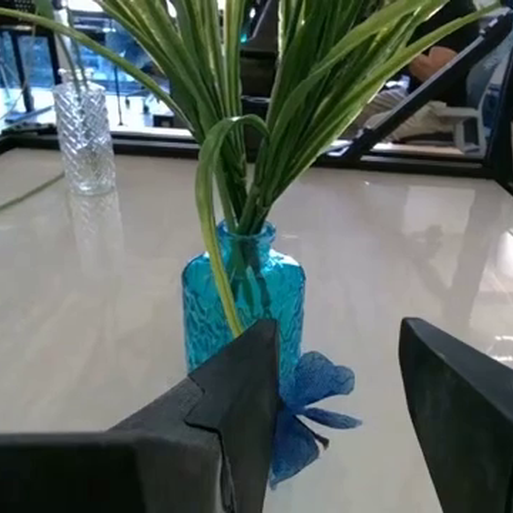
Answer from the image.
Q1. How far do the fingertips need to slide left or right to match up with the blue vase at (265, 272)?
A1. Just about 2.6 centimetres left.

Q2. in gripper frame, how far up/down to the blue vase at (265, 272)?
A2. Move the gripper 2.9 centimetres down.

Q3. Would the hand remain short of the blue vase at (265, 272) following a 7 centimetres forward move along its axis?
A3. Yes.

